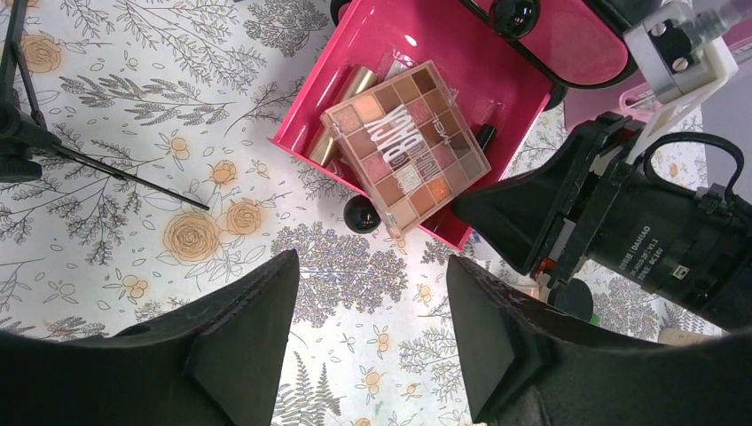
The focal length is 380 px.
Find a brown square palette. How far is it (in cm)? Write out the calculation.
Pixel: (411, 150)
Edge pixels: (374, 87), (445, 204)
Size in pixels = √((445 − 374)² + (204 − 87)²) = 137 px
Real size ≈ 10.1 cm
Depth = focal length × real size / size in pixels = 380 × 10.1 / 137 = 28.0 cm
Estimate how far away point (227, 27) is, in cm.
31.2
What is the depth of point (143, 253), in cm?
27.9
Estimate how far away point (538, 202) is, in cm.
23.6
